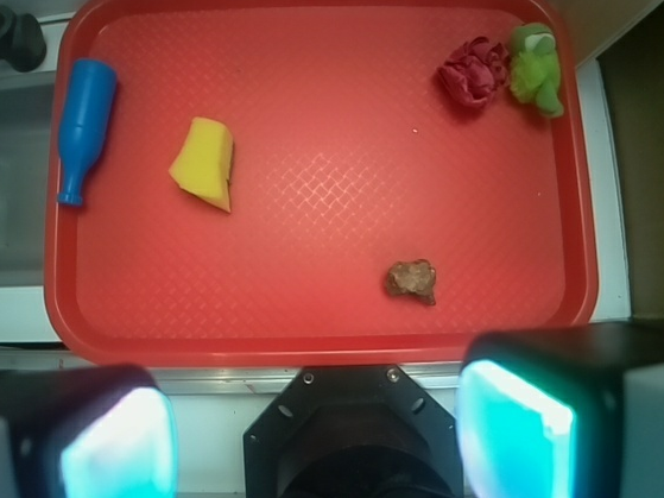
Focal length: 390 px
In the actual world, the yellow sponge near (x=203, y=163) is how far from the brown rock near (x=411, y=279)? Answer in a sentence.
It comes to 16 cm.
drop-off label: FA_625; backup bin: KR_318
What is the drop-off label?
The drop-off label is FA_625.
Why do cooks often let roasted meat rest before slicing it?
Resting helps the meat hold on to its juices when it is cut.
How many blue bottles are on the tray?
There is one blue bottle on the tray.
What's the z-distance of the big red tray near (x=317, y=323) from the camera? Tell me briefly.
Roughly 29 cm.
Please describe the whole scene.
A red tray holds a handful of small objects, including a blue bottle, a yellow angular piece, a brown lump, a crumpled dark pink item and a fuzzy green item. Part of a black gripper shows at the bottom, with bright bluish-green glowing areas on either side of it.
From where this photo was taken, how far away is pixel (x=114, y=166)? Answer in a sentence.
I'd estimate 29 cm.
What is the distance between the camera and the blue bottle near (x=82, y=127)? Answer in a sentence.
Its depth is about 27 cm.
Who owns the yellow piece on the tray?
I can't tell from the photo who owns the yellow piece.
